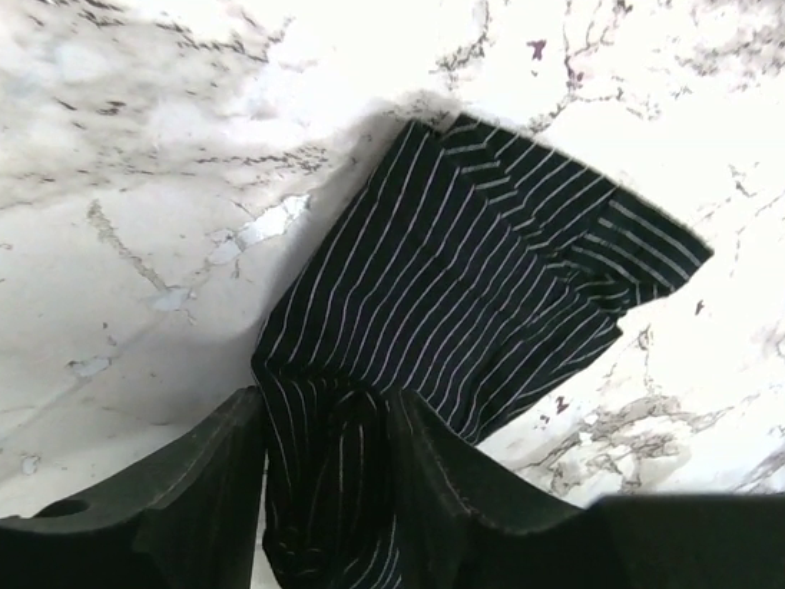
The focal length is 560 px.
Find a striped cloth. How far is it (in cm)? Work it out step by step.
Location: (477, 275)
Edge pixels: (266, 519), (581, 164)
Size in pixels = √((581 − 266)² + (519 − 164)²) = 475 px
True size ≈ 13.4 cm
Distance from the camera = focal length × true size ÷ size in pixels = 560 × 13.4 ÷ 475 = 15.8 cm
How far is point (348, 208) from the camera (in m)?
0.146
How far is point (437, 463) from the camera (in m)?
0.091
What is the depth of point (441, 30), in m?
0.136
